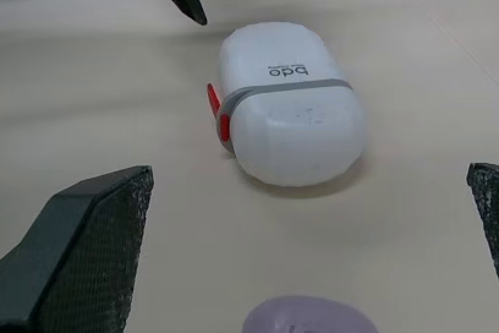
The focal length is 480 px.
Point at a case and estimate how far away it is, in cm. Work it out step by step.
Position in the image: (288, 102)
Edge pixels: (223, 144), (337, 71)
Size in pixels = sqrt((337 - 223)^2 + (144 - 71)^2) = 135 px
Real size ≈ 6.9 cm
Depth = focal length * real size / size in pixels = 480 * 6.9 / 135 = 24.5 cm
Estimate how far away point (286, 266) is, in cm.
20.4
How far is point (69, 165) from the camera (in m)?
0.247
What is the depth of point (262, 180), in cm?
23.5
